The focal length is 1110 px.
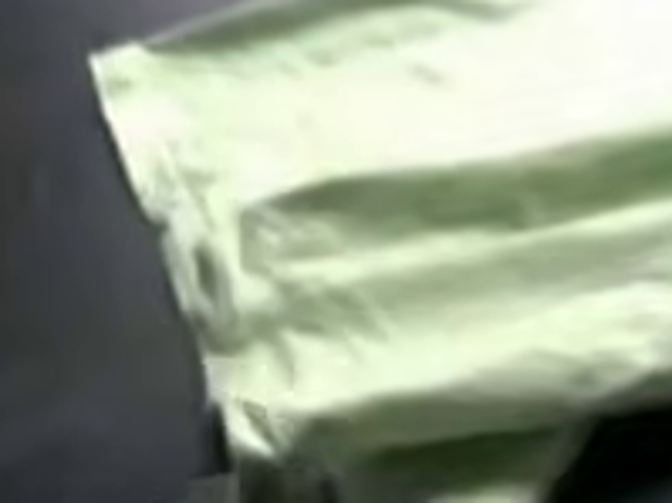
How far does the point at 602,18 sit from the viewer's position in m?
0.423

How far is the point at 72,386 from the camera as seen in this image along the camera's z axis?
12.73 inches

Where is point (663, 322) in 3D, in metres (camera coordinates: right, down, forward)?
(0.074, 0.016, 0.260)

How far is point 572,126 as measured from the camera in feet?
1.145

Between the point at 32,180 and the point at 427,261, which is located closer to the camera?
the point at 427,261

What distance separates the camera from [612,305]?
0.272 m

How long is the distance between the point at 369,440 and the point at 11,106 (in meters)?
0.301

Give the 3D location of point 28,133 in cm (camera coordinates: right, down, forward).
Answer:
(-13.3, -5.1, 46.8)

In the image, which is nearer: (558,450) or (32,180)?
(558,450)

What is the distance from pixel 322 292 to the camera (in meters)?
0.306

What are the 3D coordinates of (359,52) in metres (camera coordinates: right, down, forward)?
(0.009, -0.080, 0.448)

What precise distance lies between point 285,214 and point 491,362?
0.318 feet

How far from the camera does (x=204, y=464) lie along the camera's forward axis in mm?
287

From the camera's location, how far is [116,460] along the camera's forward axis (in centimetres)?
29.4

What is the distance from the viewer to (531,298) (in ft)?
0.933

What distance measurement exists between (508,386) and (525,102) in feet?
0.471

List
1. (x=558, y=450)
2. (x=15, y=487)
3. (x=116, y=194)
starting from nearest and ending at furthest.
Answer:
1. (x=558, y=450)
2. (x=15, y=487)
3. (x=116, y=194)

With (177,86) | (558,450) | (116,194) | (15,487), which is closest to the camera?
(558,450)

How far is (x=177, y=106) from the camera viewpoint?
1.451 ft

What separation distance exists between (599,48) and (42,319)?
8.52 inches

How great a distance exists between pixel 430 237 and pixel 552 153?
0.045m

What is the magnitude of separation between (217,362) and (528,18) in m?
0.211
